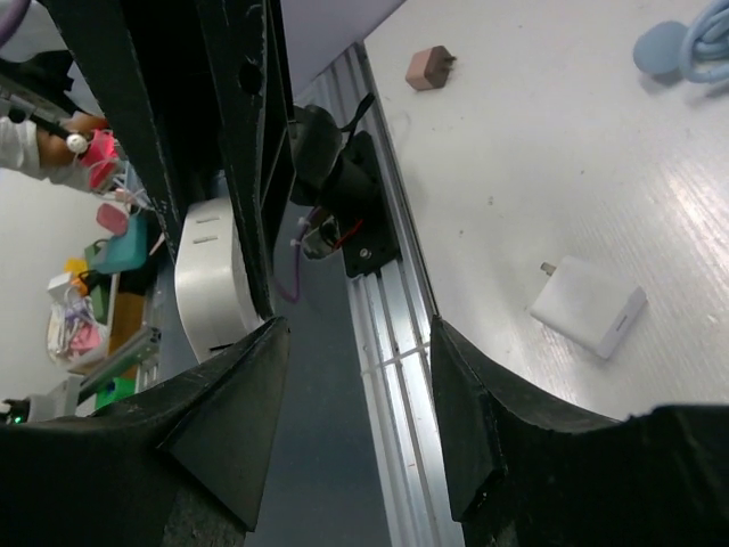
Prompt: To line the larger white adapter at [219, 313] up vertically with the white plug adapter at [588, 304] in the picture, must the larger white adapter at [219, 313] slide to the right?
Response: Yes.

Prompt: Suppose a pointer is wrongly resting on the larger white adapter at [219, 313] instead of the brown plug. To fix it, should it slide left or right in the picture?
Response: Right.

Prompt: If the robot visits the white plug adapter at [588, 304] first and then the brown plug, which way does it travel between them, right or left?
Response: Left.

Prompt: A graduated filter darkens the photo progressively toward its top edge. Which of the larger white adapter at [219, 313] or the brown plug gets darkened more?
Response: The brown plug.

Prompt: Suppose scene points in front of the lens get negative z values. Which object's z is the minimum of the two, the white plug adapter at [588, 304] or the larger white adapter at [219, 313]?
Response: The white plug adapter.

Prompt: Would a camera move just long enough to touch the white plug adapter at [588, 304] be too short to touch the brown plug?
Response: Yes.

